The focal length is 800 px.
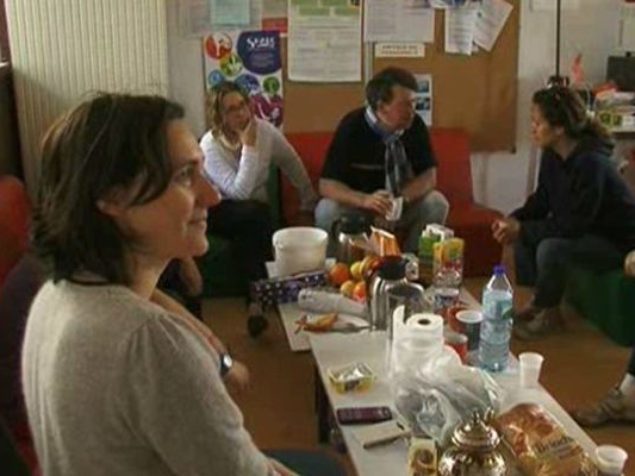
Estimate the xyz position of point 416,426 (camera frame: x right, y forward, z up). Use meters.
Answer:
(0.20, 1.64, -0.38)

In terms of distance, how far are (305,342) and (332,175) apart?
1.47 meters

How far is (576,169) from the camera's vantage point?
3.17 meters

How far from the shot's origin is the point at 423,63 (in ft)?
14.0

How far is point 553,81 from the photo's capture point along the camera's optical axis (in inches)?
159

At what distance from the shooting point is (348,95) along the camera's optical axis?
4280 millimetres

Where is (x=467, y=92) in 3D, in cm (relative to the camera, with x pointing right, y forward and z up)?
(81, 433, 79)

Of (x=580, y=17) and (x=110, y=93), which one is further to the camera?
(x=580, y=17)

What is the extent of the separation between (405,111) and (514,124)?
1205 millimetres

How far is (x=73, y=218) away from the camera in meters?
0.99

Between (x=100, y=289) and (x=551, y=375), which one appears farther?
(x=551, y=375)

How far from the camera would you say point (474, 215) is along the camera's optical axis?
3.91 m

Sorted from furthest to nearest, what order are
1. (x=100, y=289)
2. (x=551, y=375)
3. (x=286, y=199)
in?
(x=286, y=199) → (x=551, y=375) → (x=100, y=289)

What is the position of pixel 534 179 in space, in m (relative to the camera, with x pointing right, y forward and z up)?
(1.21, 4.51, 0.33)

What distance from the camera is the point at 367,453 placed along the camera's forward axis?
163cm

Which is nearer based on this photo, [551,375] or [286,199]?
[551,375]

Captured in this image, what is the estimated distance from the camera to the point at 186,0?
13.4ft

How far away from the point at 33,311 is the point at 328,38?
3351 mm

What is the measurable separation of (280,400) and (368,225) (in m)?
0.83

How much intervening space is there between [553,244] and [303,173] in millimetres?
1242

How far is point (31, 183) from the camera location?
3953 millimetres

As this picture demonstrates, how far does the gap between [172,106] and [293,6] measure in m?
3.26

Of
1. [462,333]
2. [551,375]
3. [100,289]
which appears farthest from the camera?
[551,375]
